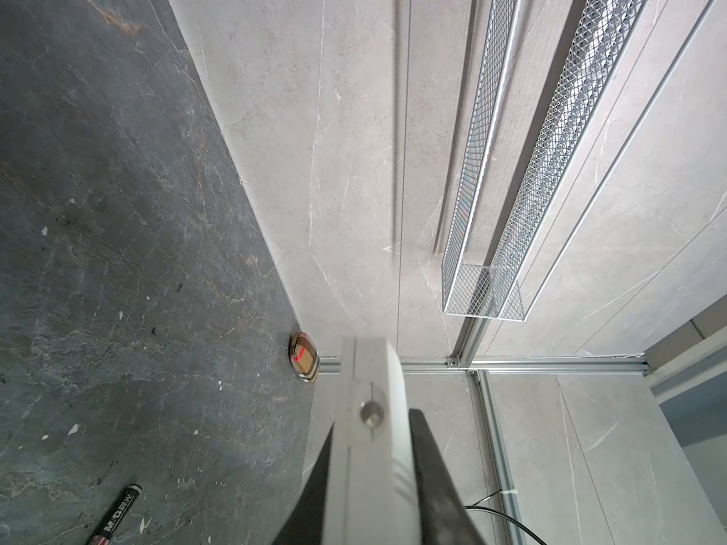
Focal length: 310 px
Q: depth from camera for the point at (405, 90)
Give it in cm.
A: ~35.1 cm.
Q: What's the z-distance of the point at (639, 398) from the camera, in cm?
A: ~81.1 cm.
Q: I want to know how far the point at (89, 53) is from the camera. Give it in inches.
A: ~8.1 in.
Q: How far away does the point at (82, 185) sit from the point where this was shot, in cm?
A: ~20.5 cm.
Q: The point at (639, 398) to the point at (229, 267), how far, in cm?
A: ~107.2 cm.
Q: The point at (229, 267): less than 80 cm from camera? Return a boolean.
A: True
